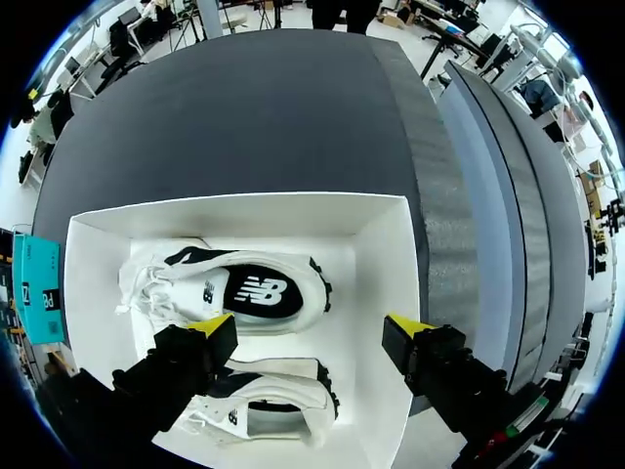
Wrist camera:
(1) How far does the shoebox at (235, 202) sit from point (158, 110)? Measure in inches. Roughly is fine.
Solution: 17 in or so.
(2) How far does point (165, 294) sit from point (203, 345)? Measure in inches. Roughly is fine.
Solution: 6 in or so.
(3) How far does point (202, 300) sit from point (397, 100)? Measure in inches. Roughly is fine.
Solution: 19 in or so.
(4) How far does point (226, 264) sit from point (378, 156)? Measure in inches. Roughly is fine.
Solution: 11 in or so.
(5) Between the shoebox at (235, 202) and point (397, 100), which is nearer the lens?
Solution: It's the shoebox at (235, 202).
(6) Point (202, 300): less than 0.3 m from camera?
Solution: Yep
